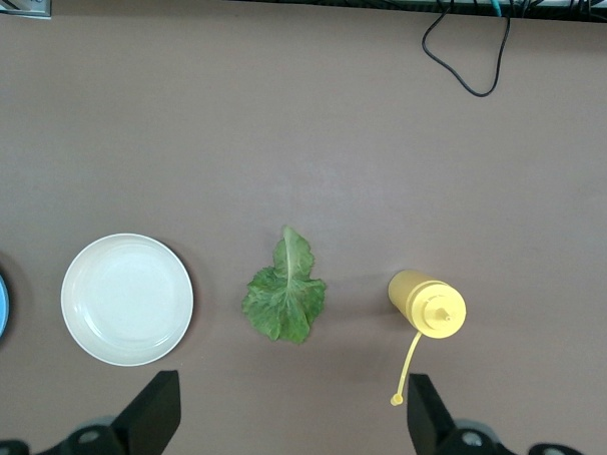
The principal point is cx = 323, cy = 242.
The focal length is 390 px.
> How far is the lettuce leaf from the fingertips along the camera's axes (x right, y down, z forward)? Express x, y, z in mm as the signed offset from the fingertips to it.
(-44, 19, 414)
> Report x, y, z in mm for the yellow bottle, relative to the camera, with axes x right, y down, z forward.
(115, 68, 425)
